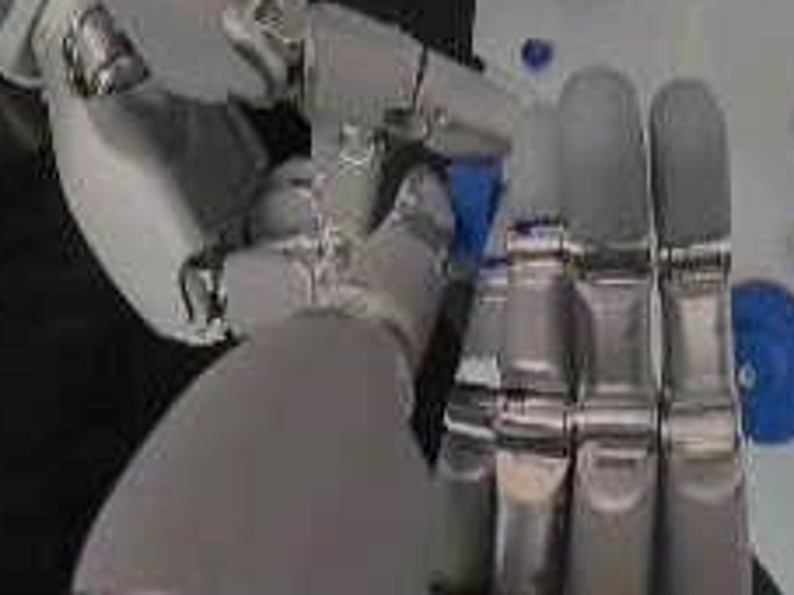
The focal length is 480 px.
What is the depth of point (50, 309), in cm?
91.9
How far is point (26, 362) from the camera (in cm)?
83.2
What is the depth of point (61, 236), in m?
1.073
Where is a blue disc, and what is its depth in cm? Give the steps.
Pixel: (774, 358)
Edge pixels: (776, 286), (787, 443)
Size in the image = sqrt((787 - 776)^2 + (443 - 286)^2) = 157 px
Real size ≈ 5.5 cm
Distance = focal length * real size / size in the image = 480 * 5.5 / 157 = 16.8 cm
